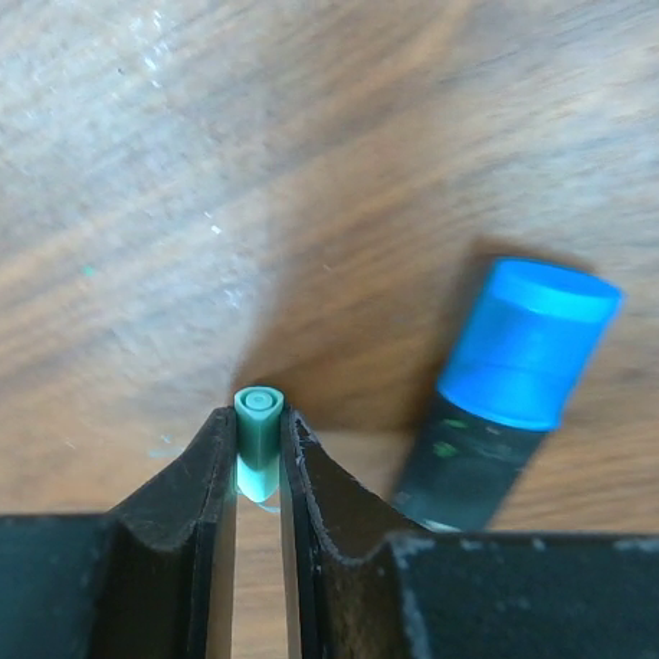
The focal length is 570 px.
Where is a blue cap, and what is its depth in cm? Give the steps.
Location: (538, 320)
Edges: (490, 419), (565, 268)
Size in pixels = √((565 - 490)² + (419 - 268)²) = 169 px
True size ≈ 3.4 cm
Distance = focal length × true size / size in pixels = 570 × 3.4 / 169 = 11.5 cm
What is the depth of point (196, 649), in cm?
6.4
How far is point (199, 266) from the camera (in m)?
0.136
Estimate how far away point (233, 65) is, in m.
0.113
